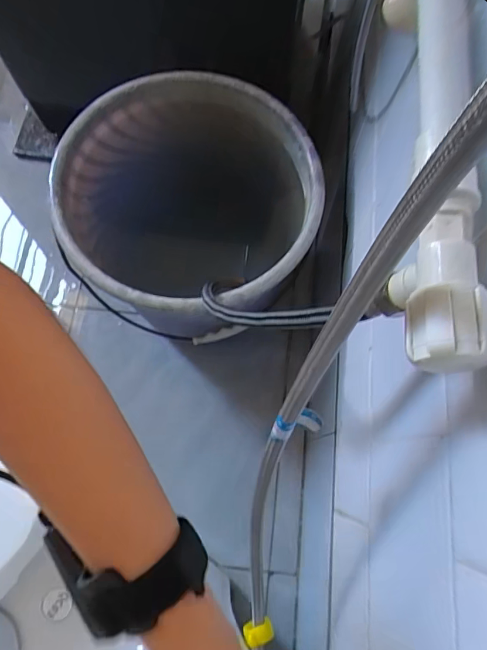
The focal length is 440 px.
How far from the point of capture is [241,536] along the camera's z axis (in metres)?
0.736

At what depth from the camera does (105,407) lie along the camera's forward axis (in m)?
0.217

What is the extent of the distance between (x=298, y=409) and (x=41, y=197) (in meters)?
0.934

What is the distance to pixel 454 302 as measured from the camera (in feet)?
0.590

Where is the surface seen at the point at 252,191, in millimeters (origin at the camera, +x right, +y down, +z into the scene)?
(16, -228, 763)

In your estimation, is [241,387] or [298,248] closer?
[298,248]

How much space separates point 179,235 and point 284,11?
0.595m

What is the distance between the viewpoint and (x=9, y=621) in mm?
331

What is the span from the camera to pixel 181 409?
78.8 cm

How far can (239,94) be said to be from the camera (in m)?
0.613

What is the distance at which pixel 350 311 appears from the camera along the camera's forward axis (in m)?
0.207

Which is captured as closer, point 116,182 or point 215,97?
point 215,97

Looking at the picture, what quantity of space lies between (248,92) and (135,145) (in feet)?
0.599

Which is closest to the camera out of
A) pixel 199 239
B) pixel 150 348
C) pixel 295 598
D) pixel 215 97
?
pixel 215 97

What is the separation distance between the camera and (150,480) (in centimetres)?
22.3

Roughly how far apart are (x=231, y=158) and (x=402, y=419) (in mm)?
501

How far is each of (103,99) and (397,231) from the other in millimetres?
568

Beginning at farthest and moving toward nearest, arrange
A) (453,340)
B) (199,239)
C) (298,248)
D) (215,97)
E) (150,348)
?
(199,239) → (150,348) → (215,97) → (298,248) → (453,340)

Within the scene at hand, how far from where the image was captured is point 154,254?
50.41 inches

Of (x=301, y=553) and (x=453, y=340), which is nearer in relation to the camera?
(x=453, y=340)

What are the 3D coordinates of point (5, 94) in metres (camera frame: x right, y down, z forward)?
(-0.671, -0.650, 1.276)

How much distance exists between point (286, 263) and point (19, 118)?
3.841ft

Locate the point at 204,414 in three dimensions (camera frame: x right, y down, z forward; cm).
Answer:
(-6.9, 15.6, 78.0)
